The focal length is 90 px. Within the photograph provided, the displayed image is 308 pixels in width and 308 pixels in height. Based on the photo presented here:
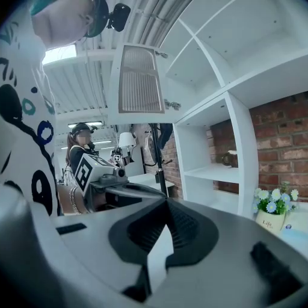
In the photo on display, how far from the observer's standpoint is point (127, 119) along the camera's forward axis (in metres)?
0.369

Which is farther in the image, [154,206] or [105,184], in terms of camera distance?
[105,184]

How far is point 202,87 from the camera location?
18.32 inches

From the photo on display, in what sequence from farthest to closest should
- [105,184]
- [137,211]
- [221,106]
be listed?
[221,106]
[105,184]
[137,211]

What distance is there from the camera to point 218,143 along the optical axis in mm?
500

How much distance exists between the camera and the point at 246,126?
0.197 meters

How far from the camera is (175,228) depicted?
82 mm

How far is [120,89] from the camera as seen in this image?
0.369 metres

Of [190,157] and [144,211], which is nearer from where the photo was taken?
[144,211]

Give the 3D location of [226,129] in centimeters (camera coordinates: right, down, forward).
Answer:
(43.2, -14.9, 43.1)

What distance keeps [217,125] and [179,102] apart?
293mm

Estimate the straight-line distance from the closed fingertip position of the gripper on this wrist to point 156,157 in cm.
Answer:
72.1

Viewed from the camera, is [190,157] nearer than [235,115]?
No

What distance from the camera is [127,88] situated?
14.98 inches

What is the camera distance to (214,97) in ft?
0.684

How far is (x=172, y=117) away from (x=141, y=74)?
30.8cm

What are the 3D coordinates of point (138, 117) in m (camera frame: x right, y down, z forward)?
(-0.072, -0.156, 0.382)

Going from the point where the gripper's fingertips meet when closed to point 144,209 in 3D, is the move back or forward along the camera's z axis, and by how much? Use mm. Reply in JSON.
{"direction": "back", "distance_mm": 30}

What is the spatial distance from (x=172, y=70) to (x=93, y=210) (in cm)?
67.1

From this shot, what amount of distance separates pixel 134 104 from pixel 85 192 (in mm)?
385

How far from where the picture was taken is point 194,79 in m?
0.466

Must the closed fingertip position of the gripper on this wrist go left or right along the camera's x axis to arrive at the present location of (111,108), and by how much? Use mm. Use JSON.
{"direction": "left", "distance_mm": 194}

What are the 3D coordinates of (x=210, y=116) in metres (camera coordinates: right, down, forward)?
(0.236, -0.160, 0.318)

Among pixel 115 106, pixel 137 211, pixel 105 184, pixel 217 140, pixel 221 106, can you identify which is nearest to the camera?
pixel 137 211

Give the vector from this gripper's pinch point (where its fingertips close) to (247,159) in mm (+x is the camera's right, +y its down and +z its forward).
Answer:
(248, -35, 67)

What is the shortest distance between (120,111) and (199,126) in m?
0.425

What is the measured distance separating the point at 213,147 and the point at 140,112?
1.696 feet
